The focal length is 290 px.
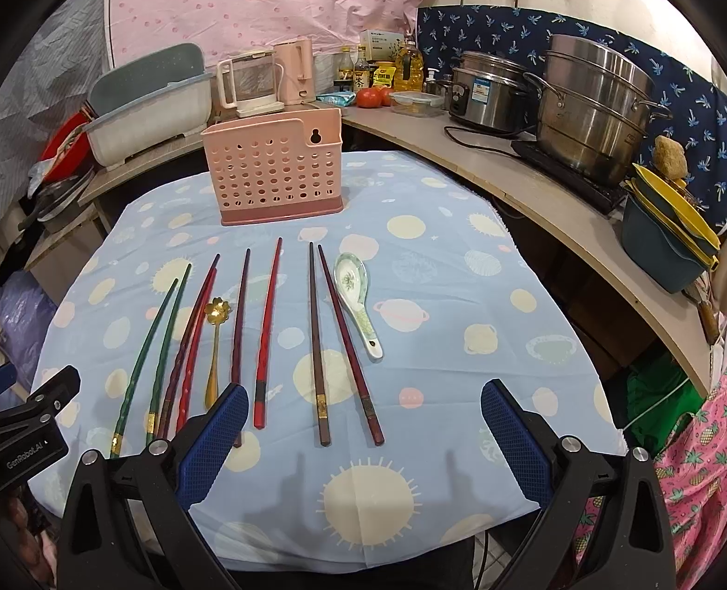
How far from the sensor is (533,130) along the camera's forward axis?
2.605 ft

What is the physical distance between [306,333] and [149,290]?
0.231 metres

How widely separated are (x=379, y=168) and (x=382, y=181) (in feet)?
0.236

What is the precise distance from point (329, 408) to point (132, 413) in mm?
194

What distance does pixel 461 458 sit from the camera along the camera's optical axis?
0.599 feet

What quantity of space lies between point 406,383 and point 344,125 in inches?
34.78

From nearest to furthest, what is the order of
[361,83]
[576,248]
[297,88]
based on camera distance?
[576,248] < [297,88] < [361,83]

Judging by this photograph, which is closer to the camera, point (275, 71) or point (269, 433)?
point (269, 433)

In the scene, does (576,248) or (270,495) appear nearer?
(270,495)

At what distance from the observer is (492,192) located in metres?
0.453

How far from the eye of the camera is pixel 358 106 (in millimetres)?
863

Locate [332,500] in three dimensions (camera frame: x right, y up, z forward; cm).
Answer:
(-2.2, -14.2, 16.2)

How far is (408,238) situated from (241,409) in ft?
1.020

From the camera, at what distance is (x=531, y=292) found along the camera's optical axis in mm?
310

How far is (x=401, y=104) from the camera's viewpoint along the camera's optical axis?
76.9cm

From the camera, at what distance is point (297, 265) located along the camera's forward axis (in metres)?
0.328

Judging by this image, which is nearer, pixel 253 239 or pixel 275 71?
pixel 253 239

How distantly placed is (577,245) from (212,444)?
18.97 inches

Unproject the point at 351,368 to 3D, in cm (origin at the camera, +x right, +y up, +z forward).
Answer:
(-1.0, -6.2, 23.8)

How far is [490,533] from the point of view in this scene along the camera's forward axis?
0.143 m

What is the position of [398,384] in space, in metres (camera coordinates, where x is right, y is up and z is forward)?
(0.029, -0.073, 0.228)

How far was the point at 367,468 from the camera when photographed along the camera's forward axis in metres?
0.179

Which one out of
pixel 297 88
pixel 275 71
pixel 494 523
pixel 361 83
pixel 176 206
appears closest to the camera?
pixel 494 523
